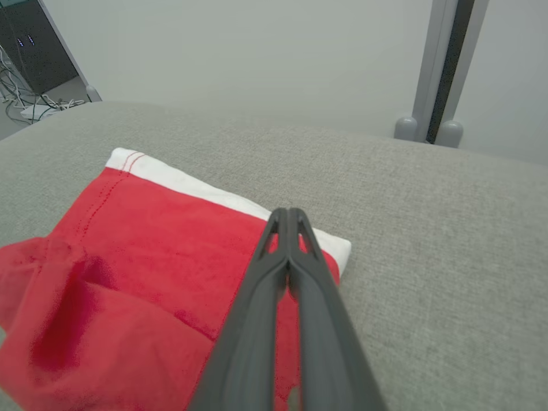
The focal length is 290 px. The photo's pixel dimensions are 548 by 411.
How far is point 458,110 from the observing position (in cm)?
47.0

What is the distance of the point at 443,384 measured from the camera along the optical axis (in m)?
0.12

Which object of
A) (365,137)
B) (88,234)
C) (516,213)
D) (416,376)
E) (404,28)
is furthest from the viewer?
(404,28)

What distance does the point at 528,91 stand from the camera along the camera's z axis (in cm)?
40.3

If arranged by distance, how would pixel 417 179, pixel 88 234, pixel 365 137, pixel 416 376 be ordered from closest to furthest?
pixel 416 376 → pixel 88 234 → pixel 417 179 → pixel 365 137

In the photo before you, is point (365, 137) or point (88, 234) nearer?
point (88, 234)

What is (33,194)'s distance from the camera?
10.75 inches

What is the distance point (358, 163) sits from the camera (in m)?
0.25

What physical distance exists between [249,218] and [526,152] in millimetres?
554

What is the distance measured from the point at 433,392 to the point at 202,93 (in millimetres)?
742

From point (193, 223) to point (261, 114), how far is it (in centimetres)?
56.7

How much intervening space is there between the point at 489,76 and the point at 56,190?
0.59 meters

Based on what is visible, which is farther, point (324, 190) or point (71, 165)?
point (71, 165)

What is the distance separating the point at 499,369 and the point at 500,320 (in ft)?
0.08

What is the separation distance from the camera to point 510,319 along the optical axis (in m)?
0.13

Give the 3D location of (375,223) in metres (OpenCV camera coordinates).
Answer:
(0.069, 0.012, 0.189)

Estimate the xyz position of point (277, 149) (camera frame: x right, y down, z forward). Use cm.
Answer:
(0.4, -5.7, 28.7)

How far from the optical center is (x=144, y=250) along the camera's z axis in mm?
139

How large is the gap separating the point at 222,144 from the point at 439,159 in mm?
215

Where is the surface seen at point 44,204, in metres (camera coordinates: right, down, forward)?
(-0.202, -0.001, 0.257)

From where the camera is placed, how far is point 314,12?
47.2 cm

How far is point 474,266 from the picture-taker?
157 mm
